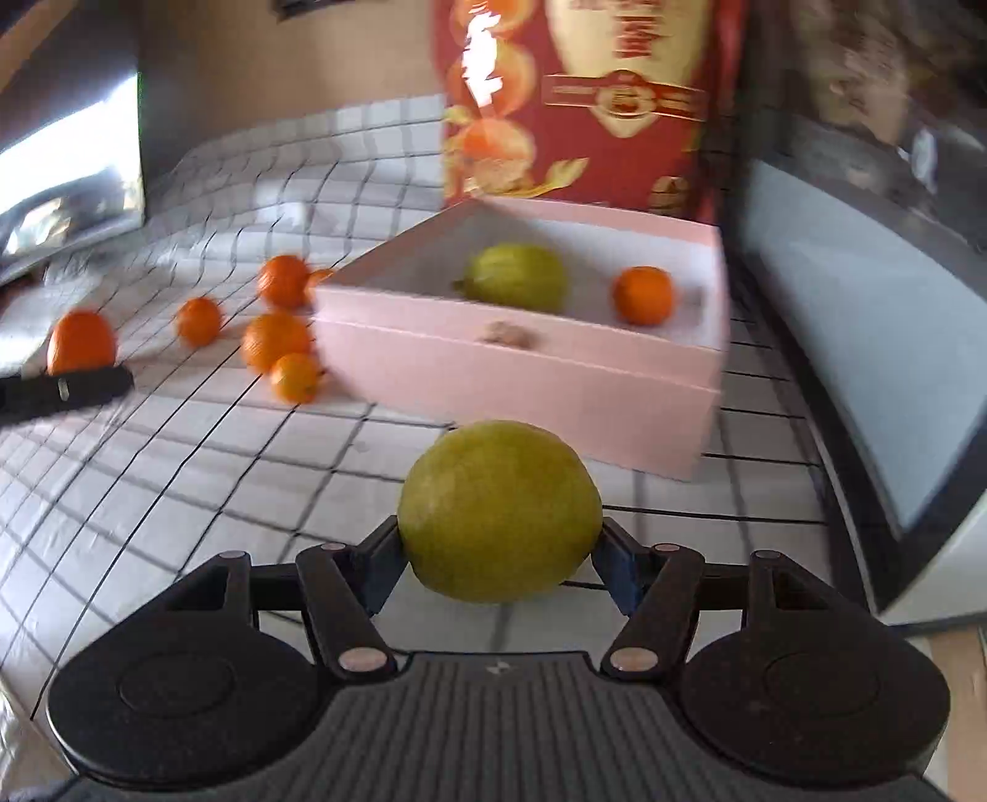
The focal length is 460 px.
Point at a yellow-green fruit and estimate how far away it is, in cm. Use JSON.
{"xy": [500, 512], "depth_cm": 10.7}
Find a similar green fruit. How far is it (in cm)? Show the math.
Location: (519, 278)
Endpoints: (467, 266), (567, 283)
Size in the image = √((567 - 467)² + (283 - 266)²) = 101 px
Real size ≈ 6.3 cm
Distance from the camera = focal length · real size / size in the image = 460 · 6.3 / 101 = 28.7 cm
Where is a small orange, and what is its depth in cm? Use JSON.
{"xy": [643, 295], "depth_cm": 28.7}
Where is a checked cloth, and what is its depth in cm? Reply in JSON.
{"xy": [185, 469], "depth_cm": 21.3}
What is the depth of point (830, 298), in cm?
18.7
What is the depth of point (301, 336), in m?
0.26
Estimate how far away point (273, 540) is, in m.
0.18
